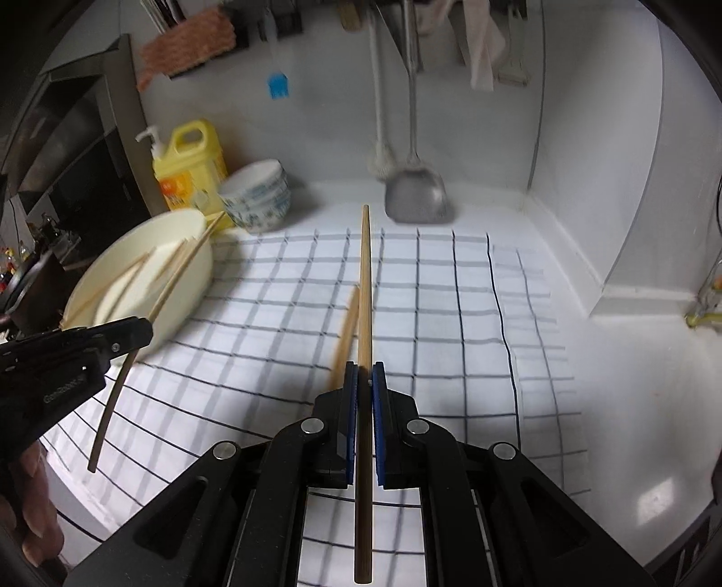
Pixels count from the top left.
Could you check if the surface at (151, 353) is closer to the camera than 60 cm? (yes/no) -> Yes
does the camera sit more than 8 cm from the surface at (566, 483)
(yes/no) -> Yes
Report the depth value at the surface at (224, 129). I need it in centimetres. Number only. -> 38.8
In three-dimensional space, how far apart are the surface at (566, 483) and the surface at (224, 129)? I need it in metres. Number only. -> 0.682
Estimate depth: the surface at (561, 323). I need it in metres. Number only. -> 0.266
